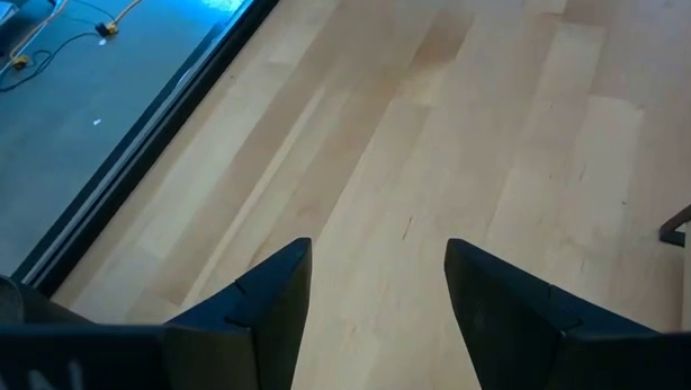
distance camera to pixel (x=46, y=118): 205.7 centimetres
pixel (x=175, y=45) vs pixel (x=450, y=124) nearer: Pixel (x=450, y=124)
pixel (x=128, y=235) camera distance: 40.1 centimetres
